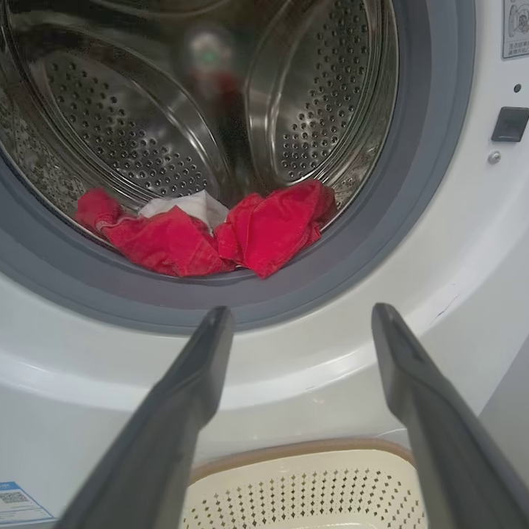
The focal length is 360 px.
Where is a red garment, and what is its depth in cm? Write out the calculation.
Pixel: (270, 228)
Opposite edges: (103, 235), (321, 227)
Size in the image = sqrt((321 - 103)**2 + (235 - 227)**2) = 218 px
Physical size ~ 19.2 cm
Distance from the camera = focal length * physical size / size in the image = 360 * 19.2 / 218 = 31.7 cm
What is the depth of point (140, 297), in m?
0.280
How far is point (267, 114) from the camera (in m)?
0.518
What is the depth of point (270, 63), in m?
0.481
